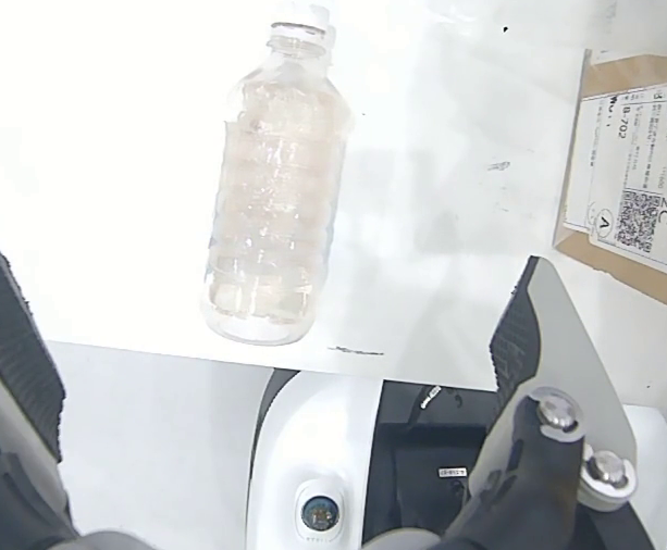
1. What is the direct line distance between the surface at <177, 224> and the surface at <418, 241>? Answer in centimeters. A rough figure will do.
They're about 15 centimeters apart.
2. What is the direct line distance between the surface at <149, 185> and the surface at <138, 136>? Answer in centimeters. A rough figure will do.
They're about 3 centimeters apart.
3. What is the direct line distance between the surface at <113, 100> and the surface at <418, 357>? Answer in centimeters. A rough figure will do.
They're about 25 centimeters apart.
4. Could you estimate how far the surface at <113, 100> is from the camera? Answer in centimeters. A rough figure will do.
Maybe 29 centimeters.
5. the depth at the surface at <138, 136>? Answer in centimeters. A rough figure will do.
About 30 centimeters.
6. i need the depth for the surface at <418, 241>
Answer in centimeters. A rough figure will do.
The camera is 34 centimeters from the surface at <418, 241>.
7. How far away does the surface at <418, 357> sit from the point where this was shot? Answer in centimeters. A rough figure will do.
The surface at <418, 357> sits about 36 centimeters away.
